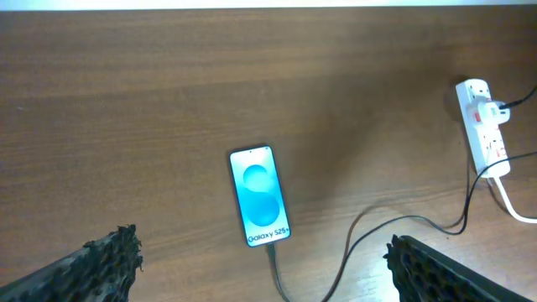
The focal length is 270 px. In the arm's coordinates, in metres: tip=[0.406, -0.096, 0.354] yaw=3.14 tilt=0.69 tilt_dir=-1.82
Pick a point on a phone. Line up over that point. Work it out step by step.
Phone: at (258, 190)
Going straight down, the gripper lands at: (222, 217)
Gap right in the image ≈ 0.056 m
Gap up in the image ≈ 0.045 m
Image right, in the arm's axes = (cos(yaw), sin(yaw)) = (cos(3.14), sin(3.14)) = (-1.000, 0.002)
Image up, in the arm's axes = (-sin(yaw), cos(yaw)) = (-0.002, -1.000)
Move = gap right × image right + gap up × image up = 0.056 × (-1.000, 0.002) + 0.045 × (-0.002, -1.000) = (-0.056, -0.045) m
Goal = tip + move = (0.406, -0.096) + (-0.056, -0.045) = (0.350, -0.141) m
Distance to move = √((-0.056)² + (-0.045)²) = 0.072 m
Lined up before moving (within 0.02 m)? 0.072 ≥ 0.02, so no
